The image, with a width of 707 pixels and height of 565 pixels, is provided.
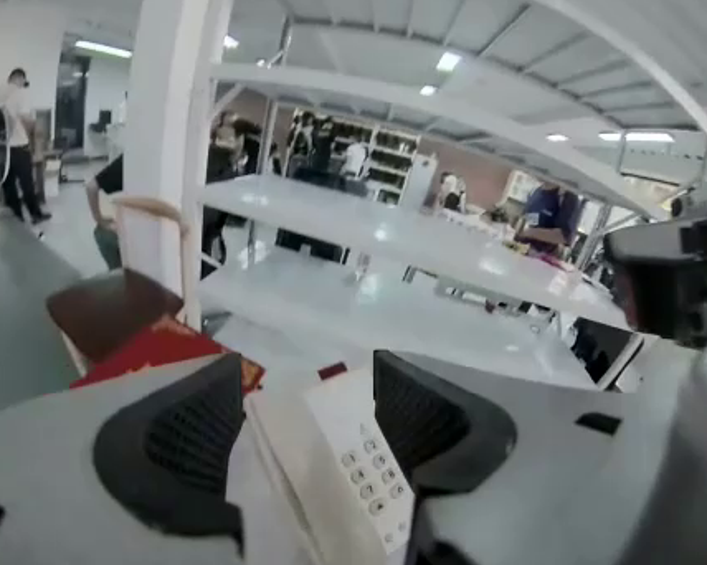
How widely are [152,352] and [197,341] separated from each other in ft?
0.19

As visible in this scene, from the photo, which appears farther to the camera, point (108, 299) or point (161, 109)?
point (108, 299)

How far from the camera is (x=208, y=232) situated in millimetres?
1220

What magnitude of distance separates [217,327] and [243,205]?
37.03 inches

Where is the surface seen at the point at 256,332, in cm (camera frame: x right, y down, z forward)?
(-54.9, 30.7, 138.6)

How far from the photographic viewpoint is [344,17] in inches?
29.98

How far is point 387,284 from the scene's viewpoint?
1.40m

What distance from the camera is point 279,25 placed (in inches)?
91.01

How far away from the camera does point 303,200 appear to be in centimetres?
93.5

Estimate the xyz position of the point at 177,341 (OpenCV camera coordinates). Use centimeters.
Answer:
(-22.2, 8.5, 27.6)

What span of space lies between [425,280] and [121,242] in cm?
213.4

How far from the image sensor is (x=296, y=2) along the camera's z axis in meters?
0.64

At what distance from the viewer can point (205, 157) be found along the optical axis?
2.554 feet

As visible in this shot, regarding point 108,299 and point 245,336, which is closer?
point 108,299

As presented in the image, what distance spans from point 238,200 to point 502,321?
4.737 feet

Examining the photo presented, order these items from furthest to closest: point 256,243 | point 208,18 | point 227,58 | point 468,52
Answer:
point 227,58, point 256,243, point 468,52, point 208,18

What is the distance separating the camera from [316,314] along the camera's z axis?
102.8 cm

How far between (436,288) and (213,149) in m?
1.43

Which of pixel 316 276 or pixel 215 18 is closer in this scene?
pixel 215 18

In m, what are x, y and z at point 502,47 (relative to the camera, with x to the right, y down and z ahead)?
(0.701, -0.949, 0.722)

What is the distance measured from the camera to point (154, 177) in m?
0.61

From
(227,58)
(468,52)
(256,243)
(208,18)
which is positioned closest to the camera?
(208,18)

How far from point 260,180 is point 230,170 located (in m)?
0.17
